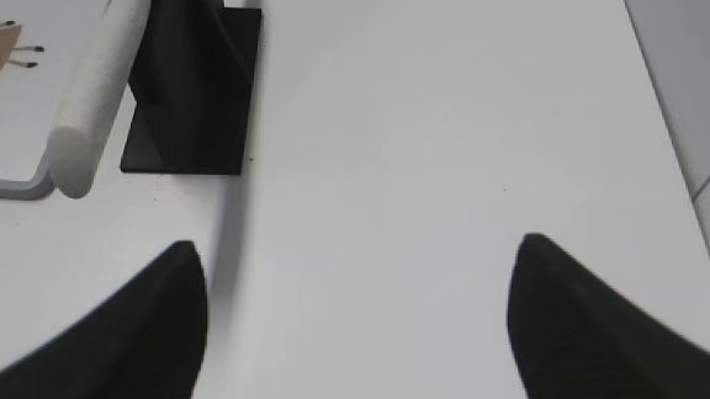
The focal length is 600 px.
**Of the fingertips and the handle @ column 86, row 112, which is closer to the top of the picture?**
the handle @ column 86, row 112

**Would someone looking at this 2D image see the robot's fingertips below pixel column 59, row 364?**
no

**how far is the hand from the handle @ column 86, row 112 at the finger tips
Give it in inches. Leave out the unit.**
6.8

